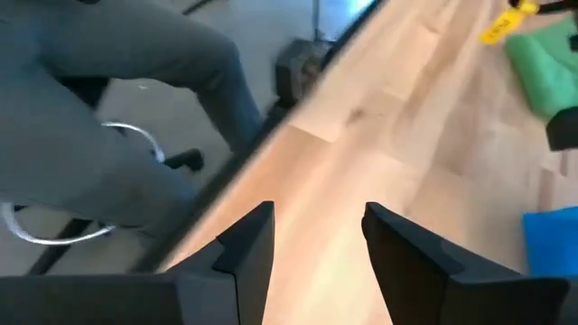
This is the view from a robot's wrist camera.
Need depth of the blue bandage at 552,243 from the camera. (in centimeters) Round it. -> Estimated at 21 centimetres.
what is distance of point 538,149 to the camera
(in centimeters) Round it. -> 27 centimetres or so.
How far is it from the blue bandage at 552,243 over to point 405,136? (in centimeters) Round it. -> Estimated: 14 centimetres.
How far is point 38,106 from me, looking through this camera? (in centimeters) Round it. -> I'd estimate 38 centimetres.
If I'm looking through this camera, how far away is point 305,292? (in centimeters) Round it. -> I'd estimate 20 centimetres.
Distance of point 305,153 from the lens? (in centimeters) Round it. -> 27 centimetres.
